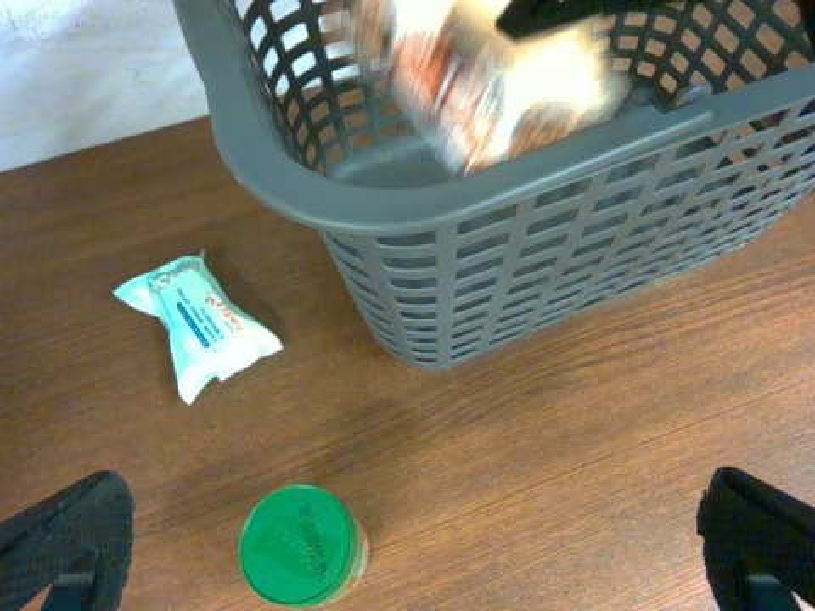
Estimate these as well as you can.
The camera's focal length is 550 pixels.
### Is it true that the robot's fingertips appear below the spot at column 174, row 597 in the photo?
no

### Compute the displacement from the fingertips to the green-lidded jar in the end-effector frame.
left by 7.5 cm; down by 19.2 cm; forward by 15.1 cm

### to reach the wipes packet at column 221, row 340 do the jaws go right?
no

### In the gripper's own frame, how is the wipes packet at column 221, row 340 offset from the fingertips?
left by 17.2 cm; down by 14.6 cm; forward by 31.2 cm

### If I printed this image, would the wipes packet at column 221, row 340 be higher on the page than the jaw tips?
yes

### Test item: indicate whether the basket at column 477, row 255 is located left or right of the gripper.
right

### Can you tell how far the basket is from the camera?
approx. 25.1 cm

